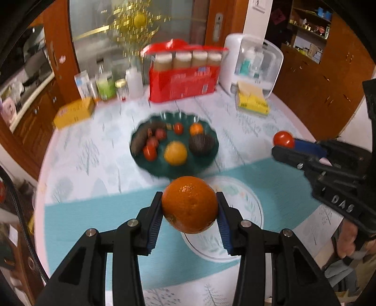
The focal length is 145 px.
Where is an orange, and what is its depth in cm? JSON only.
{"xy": [189, 204], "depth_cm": 9.0}
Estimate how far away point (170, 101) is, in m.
0.52
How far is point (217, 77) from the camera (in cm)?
51.7
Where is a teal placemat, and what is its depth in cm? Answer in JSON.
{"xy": [94, 223], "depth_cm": 26.2}
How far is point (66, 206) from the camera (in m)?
0.27
